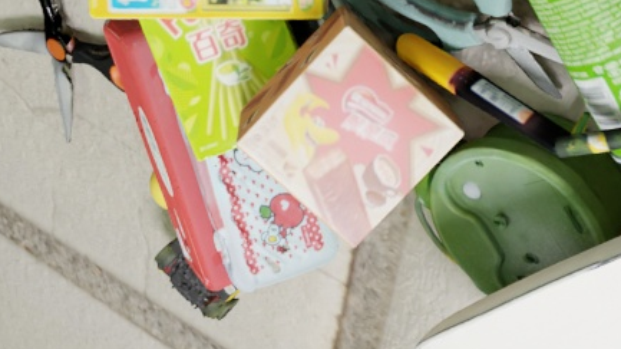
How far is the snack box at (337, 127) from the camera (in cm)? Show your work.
Edge pixels: (282, 67), (413, 188)
Physical size ≈ 10.4 cm
Size in pixels = √((413 − 282)² + (188 − 67)²) = 178 px
Focal length ≈ 1320 px
Depth = focal length × physical size ÷ size in pixels = 1320 × 10.4 ÷ 178 = 77.1 cm
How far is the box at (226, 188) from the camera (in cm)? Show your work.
Edge pixels: (105, 27), (324, 265)
Physical size ≈ 22.2 cm
Size in pixels = √((324 − 105)² + (265 − 27)²) = 323 px
Depth = focal length × physical size ÷ size in pixels = 1320 × 22.2 ÷ 323 = 90.7 cm
